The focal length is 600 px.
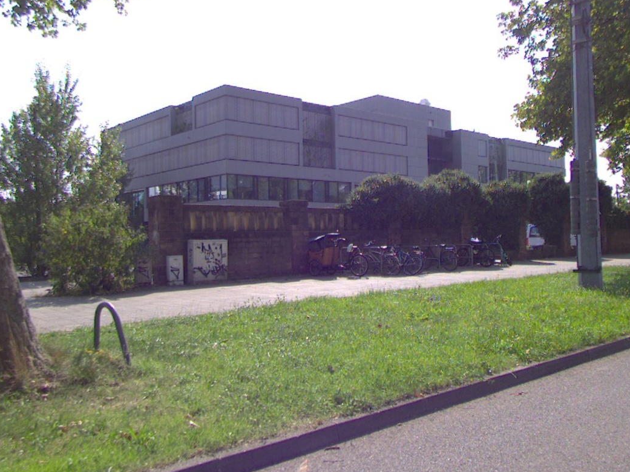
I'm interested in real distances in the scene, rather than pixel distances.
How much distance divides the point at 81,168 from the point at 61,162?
3.59 ft

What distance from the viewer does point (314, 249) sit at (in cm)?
1967

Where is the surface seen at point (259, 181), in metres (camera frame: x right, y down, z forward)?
(-5.89, -5.55, 63.46)

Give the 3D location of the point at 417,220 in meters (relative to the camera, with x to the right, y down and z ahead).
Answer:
(4.10, -0.59, 23.99)

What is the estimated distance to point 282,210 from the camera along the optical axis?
1953 centimetres

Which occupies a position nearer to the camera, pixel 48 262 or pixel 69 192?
pixel 48 262

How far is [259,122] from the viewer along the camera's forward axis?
61.2 m

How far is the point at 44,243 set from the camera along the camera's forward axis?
1437cm

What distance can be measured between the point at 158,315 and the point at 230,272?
8023 mm

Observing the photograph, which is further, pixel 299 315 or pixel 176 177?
pixel 176 177

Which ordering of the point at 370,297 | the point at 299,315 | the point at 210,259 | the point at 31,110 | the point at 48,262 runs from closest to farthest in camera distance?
the point at 299,315 → the point at 370,297 → the point at 48,262 → the point at 210,259 → the point at 31,110

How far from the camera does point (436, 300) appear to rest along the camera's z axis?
1113cm

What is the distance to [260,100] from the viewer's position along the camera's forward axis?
201ft

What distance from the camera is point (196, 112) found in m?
62.9

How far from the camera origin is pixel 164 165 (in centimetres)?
6793

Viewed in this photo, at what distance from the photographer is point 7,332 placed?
8478 mm

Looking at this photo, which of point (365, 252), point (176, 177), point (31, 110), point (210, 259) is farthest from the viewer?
point (176, 177)

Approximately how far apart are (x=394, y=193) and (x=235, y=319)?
14.3 metres

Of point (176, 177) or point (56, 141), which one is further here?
point (176, 177)

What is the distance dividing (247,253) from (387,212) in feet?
20.5

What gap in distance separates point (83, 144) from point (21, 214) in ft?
13.3

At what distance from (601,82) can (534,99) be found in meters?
2.24

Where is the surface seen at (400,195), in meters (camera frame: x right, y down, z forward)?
(3.23, -1.46, 22.56)
